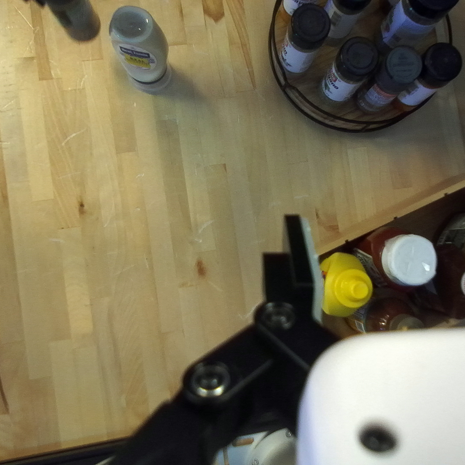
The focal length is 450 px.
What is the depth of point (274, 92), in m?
0.618
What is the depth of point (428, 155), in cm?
63.1
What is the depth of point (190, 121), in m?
0.606
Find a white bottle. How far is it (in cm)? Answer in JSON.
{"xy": [137, 36], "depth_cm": 47.1}
